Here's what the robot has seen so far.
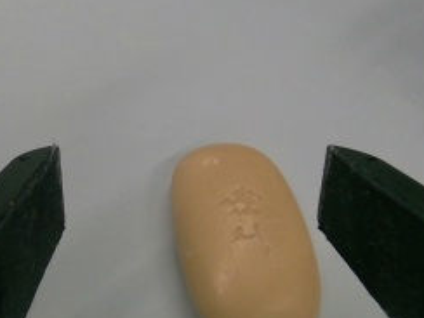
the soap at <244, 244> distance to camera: 156 millimeters
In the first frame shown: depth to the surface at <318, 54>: 271 millimeters
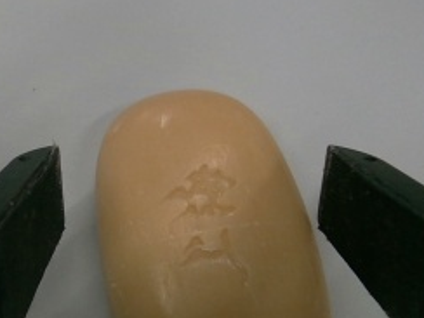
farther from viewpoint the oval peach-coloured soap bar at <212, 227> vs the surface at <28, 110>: the surface at <28, 110>
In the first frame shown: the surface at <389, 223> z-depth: 82 millimeters
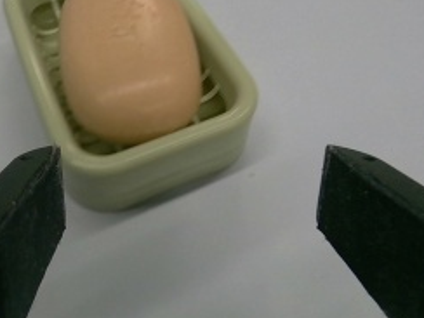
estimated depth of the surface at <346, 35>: 226 millimeters
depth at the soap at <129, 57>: 139 millimeters
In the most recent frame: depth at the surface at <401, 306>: 80 millimeters
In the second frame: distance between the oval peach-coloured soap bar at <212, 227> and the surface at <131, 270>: 24 millimeters
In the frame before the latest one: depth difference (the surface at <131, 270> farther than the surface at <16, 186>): 24 millimeters
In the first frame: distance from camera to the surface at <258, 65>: 255 millimeters
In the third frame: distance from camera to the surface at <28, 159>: 84 millimeters
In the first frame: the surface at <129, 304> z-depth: 159 millimeters
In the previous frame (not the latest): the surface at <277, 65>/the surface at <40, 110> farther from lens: the surface at <277, 65>
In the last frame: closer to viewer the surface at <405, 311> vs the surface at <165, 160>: the surface at <405, 311>
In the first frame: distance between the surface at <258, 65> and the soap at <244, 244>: 139 millimeters
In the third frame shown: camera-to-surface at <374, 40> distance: 226 millimeters
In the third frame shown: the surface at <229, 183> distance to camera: 170 millimeters
